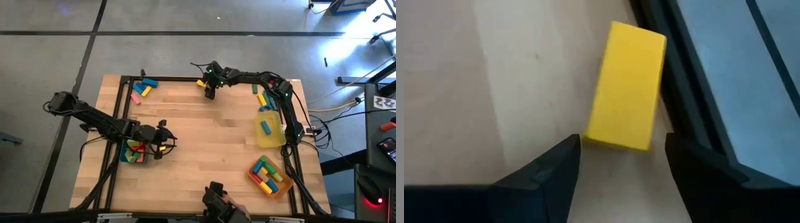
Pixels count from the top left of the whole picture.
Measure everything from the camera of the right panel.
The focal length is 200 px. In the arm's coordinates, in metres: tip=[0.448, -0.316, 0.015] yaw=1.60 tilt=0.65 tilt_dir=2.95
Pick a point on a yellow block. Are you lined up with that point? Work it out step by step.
Yellow block: at (626, 87)
Spot straight below the gripper: (620, 143)
Error right in the picture ≈ -0.002 m
Error up in the picture ≈ 0.023 m
Picture right, in the arm's axes = (cos(yaw), sin(yaw)) = (cos(1.60), sin(1.60)) = (-0.029, 1.000)
Picture up, in the arm's axes = (-sin(yaw), cos(yaw)) = (-1.000, -0.029)
Move = error right × picture right + error up × picture up = -0.002 × (-0.029, 1.000) + 0.023 × (-1.000, -0.029) = (-0.023, -0.003) m
Target = tip + move = (0.448, -0.316) + (-0.023, -0.003) = (0.425, -0.319) m
Distance to move = √((-0.023)² + (-0.003)²) = 0.023 m
Lined up (within 0.02 m)? 0.023 ≥ 0.02, so no
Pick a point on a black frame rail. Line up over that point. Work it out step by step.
Black frame rail: at (682, 93)
Spot straight below the gripper: (620, 143)
Error right in the picture ≈ 0.035 m
Error up in the picture ≈ 0.028 m
Picture right, in the arm's axes = (cos(yaw), sin(yaw)) = (cos(1.60), sin(1.60)) = (-0.029, 1.000)
Picture up, in the arm's axes = (-sin(yaw), cos(yaw)) = (-1.000, -0.029)
Move = error right × picture right + error up × picture up = 0.035 × (-0.029, 1.000) + 0.028 × (-1.000, -0.029) = (-0.029, 0.034) m
Target = tip + move = (0.448, -0.316) + (-0.029, 0.034) = (0.419, -0.282) m
Distance to move = √((-0.029)² + 0.034²) = 0.045 m
Lined up before moving (within 0.02 m)? 0.045 ≥ 0.02, so no
